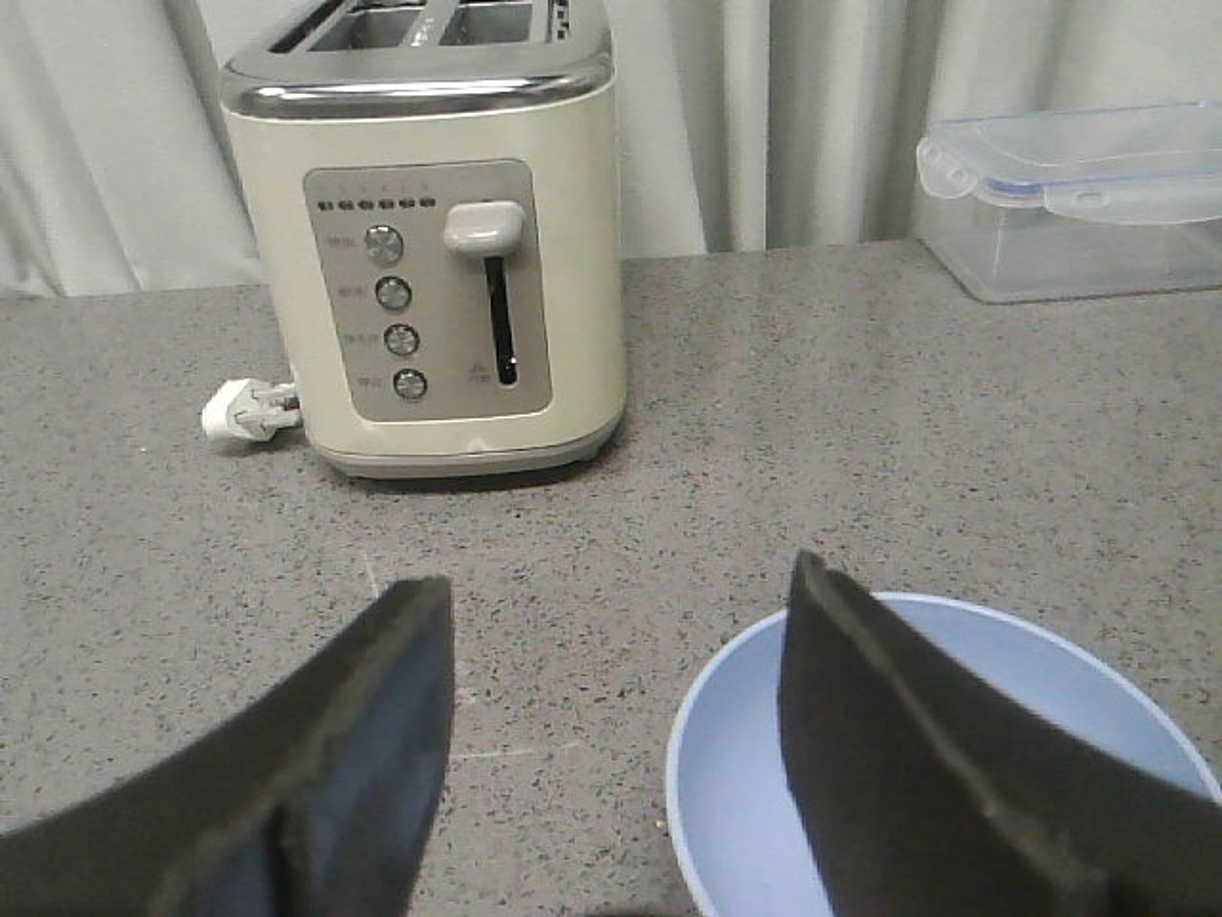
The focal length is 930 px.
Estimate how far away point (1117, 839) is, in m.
0.07
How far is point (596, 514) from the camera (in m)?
0.41
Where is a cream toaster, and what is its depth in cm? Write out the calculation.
Position in the image: (426, 142)
Opposite edges: (258, 243), (617, 229)
Size in the image = √((617 - 258)² + (243 - 229)²) = 359 px
True size ≈ 14.0 cm
Distance = focal length × true size / size in the image = 930 × 14.0 / 359 = 36.3 cm
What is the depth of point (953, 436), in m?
0.45
